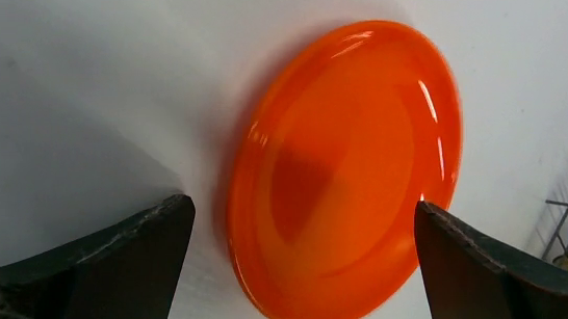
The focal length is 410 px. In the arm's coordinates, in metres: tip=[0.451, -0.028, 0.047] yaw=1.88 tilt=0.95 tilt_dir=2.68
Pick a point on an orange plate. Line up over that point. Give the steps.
Orange plate: pixel (353, 137)
Spot straight below the gripper: (260, 192)
Gap right in the image ≈ 0.055 m
Gap up in the image ≈ 0.016 m
Image right, in the arm's axes = (cos(yaw), sin(yaw)) = (cos(1.88), sin(1.88)) = (-0.304, 0.953)
Image up, in the arm's axes = (-sin(yaw), cos(yaw)) = (-0.953, -0.304)
Move = gap right * image right + gap up * image up = 0.055 * (-0.304, 0.953) + 0.016 * (-0.953, -0.304) = (-0.032, 0.048) m
New position = tip + move = (0.451, -0.028) + (-0.032, 0.048) = (0.419, 0.020) m
Distance to move = sqrt((-0.032)^2 + 0.048^2) = 0.058 m
Lined up already (within 0.02 m)? 0.058 >= 0.02, so no
